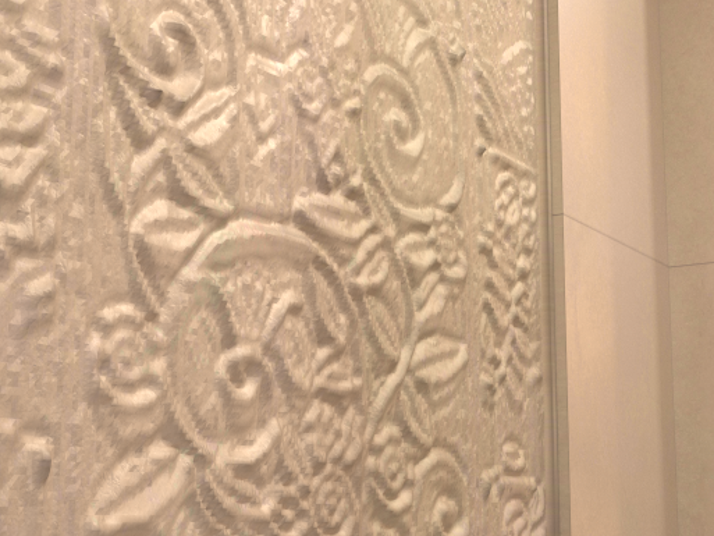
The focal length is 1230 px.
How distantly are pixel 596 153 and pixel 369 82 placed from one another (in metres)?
0.57

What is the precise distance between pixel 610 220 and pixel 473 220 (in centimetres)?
38

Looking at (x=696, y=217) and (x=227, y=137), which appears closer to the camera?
(x=227, y=137)

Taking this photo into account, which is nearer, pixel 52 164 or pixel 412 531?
pixel 52 164

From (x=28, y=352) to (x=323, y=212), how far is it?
416 mm

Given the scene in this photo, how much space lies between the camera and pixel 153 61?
1.01 meters

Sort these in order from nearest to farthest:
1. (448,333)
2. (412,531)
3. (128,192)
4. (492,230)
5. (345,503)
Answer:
1. (128,192)
2. (345,503)
3. (412,531)
4. (448,333)
5. (492,230)

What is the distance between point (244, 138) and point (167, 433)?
283 mm

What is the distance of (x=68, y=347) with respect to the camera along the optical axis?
888 millimetres

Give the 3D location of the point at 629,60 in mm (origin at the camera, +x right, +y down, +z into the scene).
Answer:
(415, -316, 1929)

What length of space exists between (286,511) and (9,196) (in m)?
0.41

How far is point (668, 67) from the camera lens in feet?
6.74

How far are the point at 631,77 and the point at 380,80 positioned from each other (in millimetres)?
732

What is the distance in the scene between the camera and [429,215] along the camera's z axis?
1.38 meters

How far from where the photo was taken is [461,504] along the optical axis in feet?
4.52

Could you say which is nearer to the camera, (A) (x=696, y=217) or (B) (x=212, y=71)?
(B) (x=212, y=71)

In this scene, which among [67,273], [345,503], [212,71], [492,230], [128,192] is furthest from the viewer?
[492,230]

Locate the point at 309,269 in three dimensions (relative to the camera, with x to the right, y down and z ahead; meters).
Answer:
(-0.05, 0.00, 1.17)

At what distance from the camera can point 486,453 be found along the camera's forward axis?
1442 mm

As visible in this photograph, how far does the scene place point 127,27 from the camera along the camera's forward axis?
38.8 inches

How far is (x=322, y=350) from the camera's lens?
46.4 inches

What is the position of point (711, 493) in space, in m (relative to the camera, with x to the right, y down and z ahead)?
(0.54, 0.34, 1.90)

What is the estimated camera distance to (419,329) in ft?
4.38
